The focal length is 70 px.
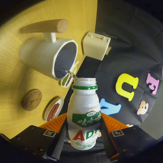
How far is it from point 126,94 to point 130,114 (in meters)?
0.298

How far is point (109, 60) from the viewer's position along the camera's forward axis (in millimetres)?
700

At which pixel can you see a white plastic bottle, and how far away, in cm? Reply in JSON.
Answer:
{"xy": [84, 106], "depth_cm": 9.1}

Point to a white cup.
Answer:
(49, 56)

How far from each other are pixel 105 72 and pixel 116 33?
0.547 meters

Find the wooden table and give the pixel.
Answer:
[3,74]

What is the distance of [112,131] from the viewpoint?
0.063 meters

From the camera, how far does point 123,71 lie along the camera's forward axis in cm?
67.9

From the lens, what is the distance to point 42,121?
1.016 feet

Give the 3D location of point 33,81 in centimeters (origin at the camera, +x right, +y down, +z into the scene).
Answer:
(-14.5, -0.3, 19.0)

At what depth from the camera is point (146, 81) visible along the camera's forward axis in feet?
2.101

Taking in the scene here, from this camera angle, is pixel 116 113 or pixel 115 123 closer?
pixel 115 123

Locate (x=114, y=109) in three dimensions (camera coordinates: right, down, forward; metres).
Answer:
(0.346, 0.334, 0.670)

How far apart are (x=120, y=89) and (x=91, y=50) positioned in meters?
0.523

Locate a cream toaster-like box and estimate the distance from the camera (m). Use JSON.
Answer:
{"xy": [96, 45], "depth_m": 0.366}

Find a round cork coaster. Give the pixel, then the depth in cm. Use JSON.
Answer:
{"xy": [32, 99], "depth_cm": 18.9}

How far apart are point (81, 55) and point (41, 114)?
0.498 m

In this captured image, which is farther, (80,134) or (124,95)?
(124,95)

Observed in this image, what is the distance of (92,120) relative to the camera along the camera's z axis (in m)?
0.091

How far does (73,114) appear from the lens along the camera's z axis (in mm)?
93

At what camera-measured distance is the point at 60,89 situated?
16.43 inches

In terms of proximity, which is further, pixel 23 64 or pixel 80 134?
pixel 23 64
